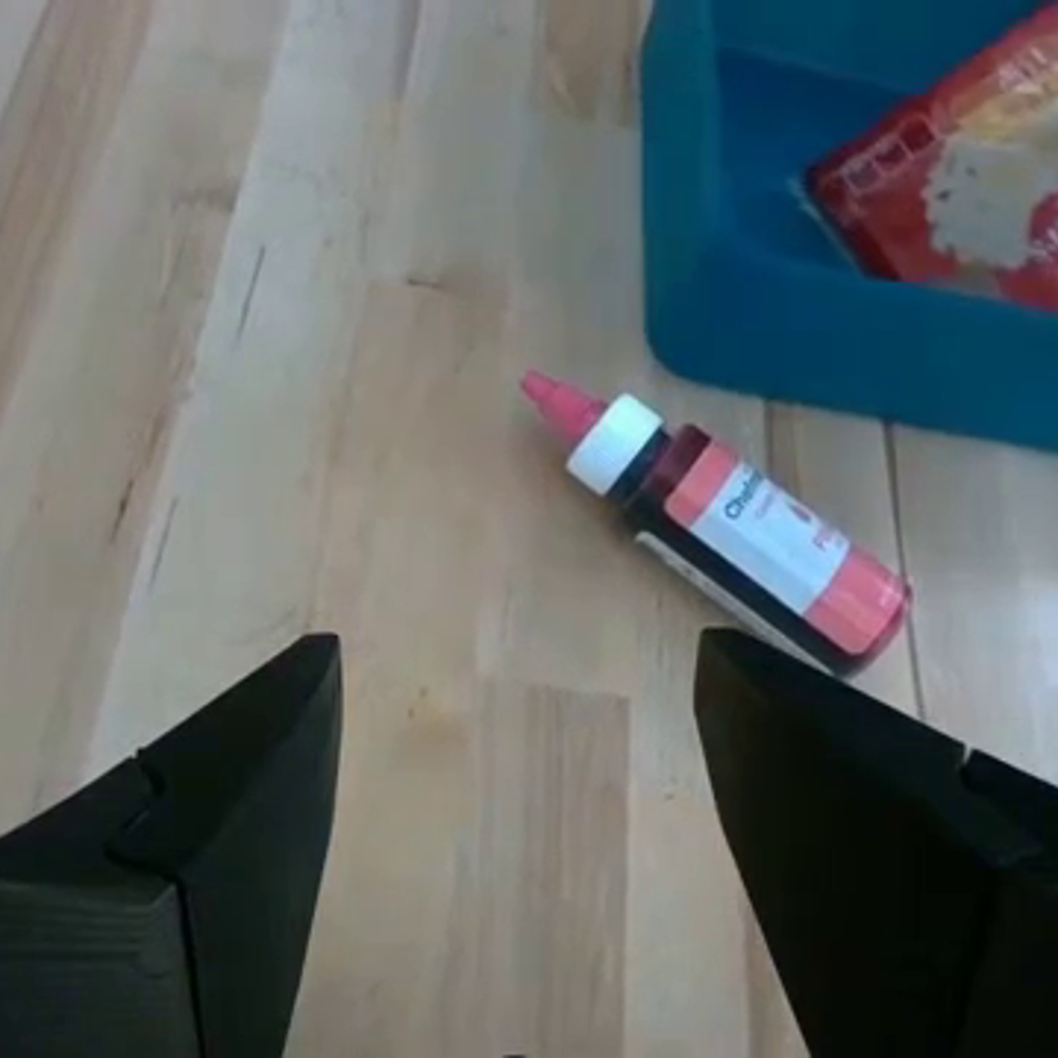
the small red bottle longest dimension	118 mm
the small red bottle grasp width	32 mm
the small red bottle camera depth	245 mm
